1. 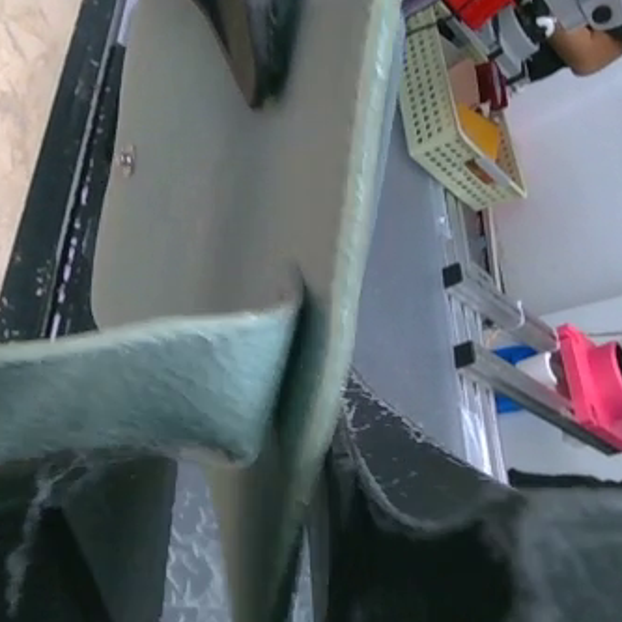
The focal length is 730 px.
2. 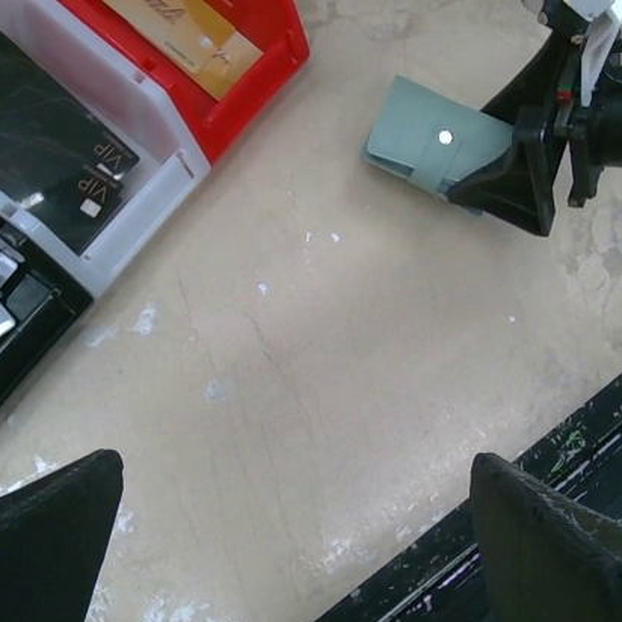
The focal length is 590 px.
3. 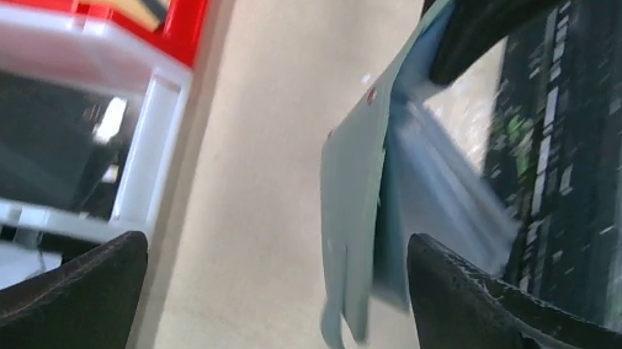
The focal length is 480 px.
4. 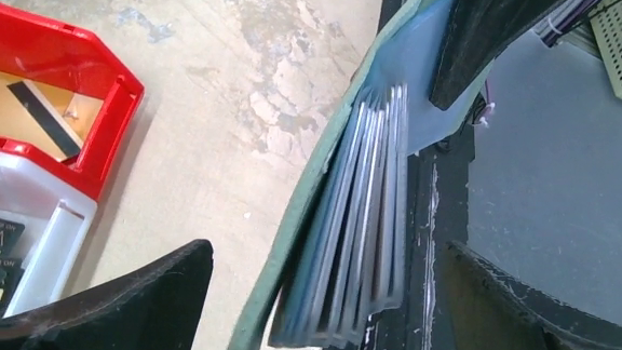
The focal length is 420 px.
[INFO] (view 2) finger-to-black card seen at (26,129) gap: 0.359 m
